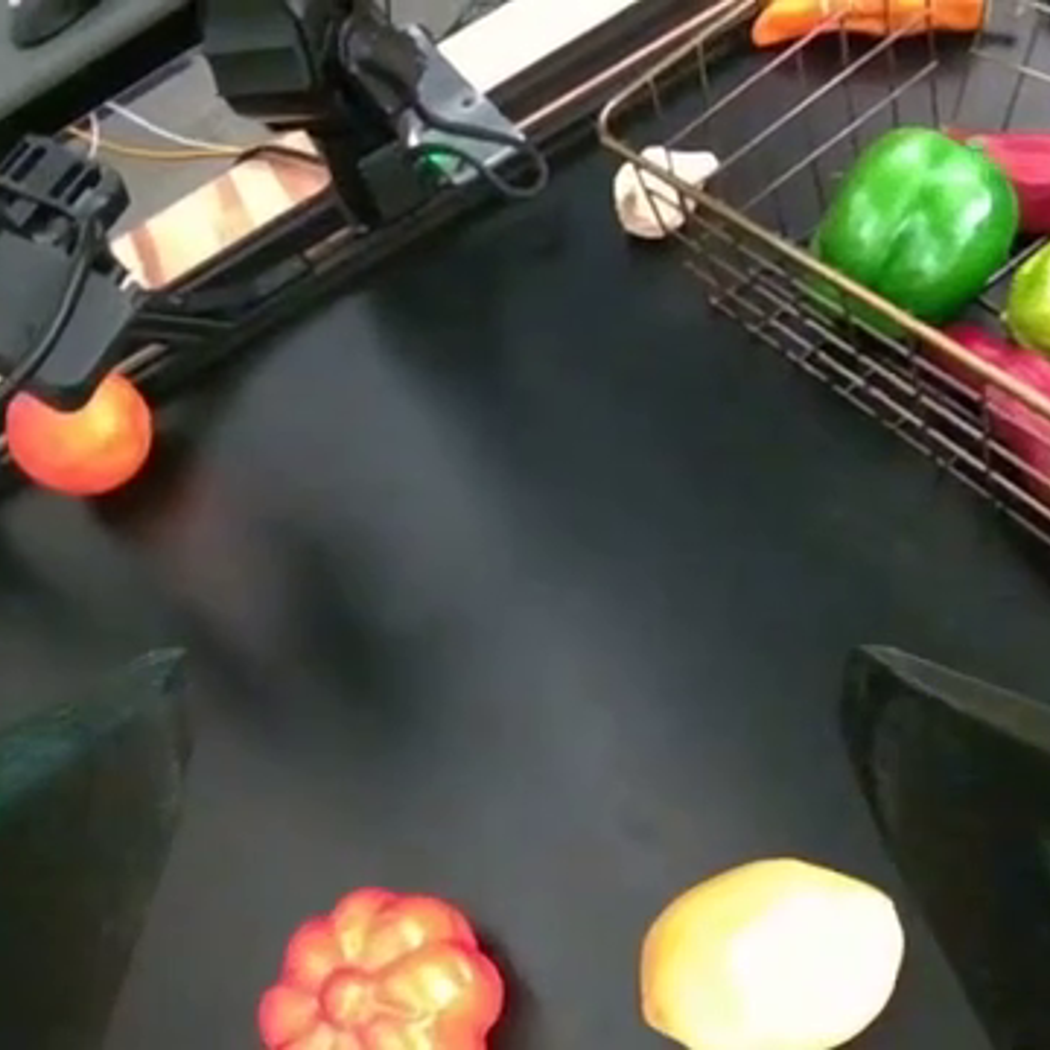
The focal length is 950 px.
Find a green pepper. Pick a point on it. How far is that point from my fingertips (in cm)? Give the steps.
Where the fingertips would meet: at (540, 688), depth ≈ 10.9 cm
Green pepper: at (917, 228), depth ≈ 38.5 cm
Forward = object depth − fingertip depth = 38.5 − 10.9 = 27.6 cm
Right of the fingertips ≈ 18.1 cm
Down from the fingertips ≈ -14.0 cm
Distance = √(forward² + right² + down²) = √(27.6² + 18.1² + (-14.0)²) = 35.9 cm
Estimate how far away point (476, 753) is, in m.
0.402
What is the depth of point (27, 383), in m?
0.354
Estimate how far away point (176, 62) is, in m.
0.815
